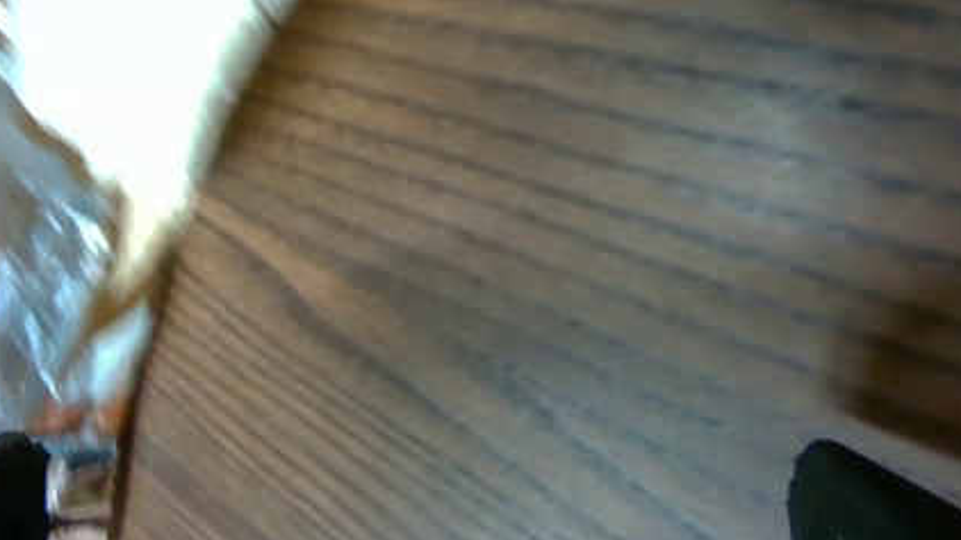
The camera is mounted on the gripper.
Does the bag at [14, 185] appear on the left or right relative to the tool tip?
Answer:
Left.
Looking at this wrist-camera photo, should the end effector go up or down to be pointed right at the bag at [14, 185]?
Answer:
Up.
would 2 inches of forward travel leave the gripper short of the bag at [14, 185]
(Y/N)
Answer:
Y.
